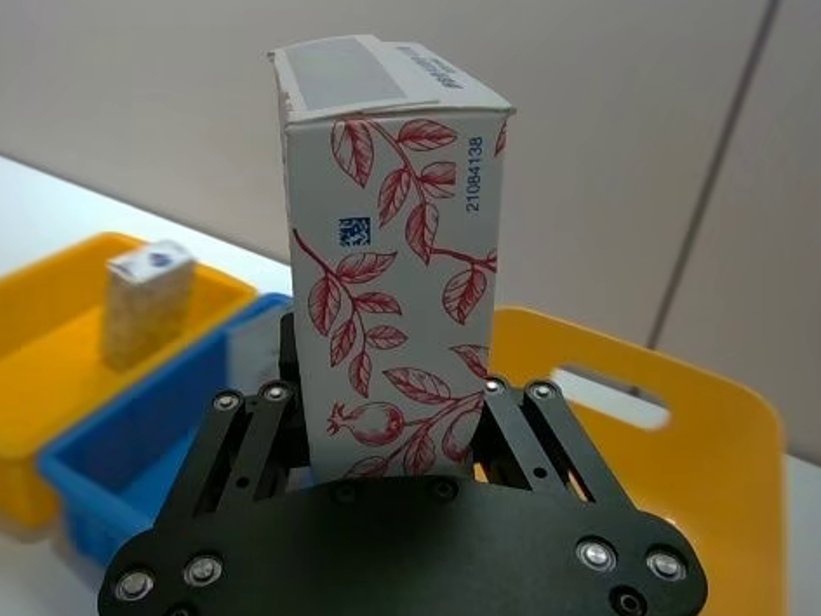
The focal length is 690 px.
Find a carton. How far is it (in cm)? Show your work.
Pixel: (388, 293)
Opposite edges: (291, 265), (499, 245)
Apparent span = √((499 − 291)² + (265 − 245)²) = 209 px
Physical span ≈ 3.6 cm
Depth = focal length × physical span ÷ apparent span = 690 × 3.6 ÷ 209 = 11.9 cm
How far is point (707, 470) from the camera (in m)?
0.462
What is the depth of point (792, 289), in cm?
52.9
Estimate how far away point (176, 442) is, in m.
0.485
